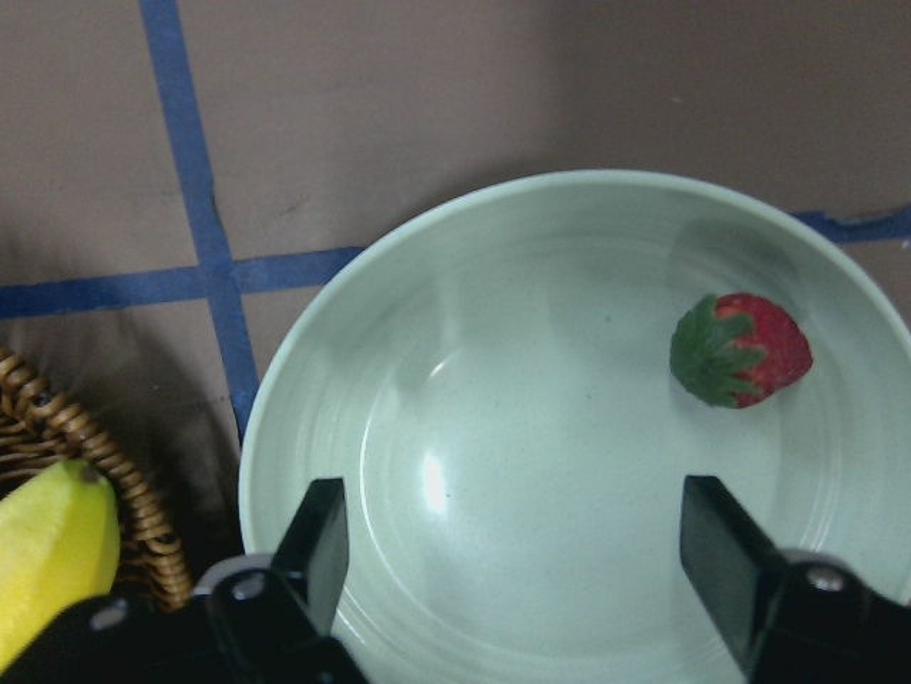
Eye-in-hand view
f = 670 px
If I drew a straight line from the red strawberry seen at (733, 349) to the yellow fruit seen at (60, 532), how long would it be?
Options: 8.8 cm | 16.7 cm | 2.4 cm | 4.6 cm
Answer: 16.7 cm
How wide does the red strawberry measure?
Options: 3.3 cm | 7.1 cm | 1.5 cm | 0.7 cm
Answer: 3.3 cm
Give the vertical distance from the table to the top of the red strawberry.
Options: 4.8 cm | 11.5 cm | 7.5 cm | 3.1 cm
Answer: 3.1 cm
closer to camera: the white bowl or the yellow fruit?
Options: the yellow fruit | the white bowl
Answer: the yellow fruit
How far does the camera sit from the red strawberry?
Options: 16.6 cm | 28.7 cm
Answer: 16.6 cm
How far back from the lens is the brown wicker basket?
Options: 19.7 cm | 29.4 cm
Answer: 19.7 cm
